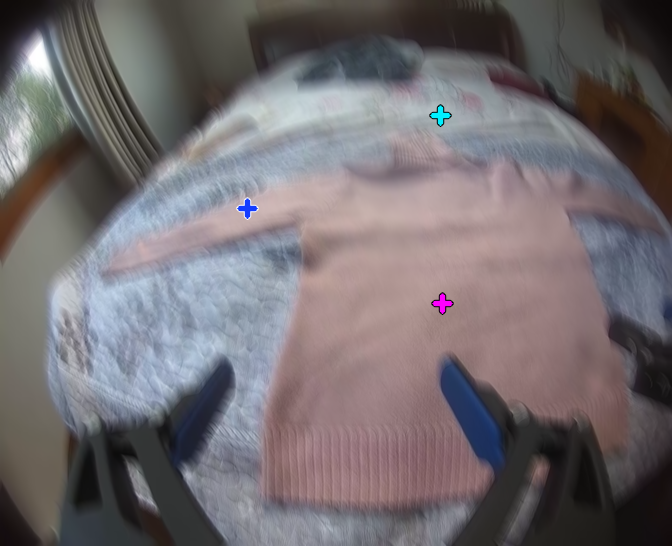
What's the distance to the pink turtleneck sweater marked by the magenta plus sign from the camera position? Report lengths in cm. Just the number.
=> 27.4
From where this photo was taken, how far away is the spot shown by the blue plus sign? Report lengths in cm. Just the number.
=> 44.8
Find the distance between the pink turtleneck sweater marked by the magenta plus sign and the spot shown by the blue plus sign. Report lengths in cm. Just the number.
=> 37.1
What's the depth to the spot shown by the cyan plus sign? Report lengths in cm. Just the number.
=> 61.7
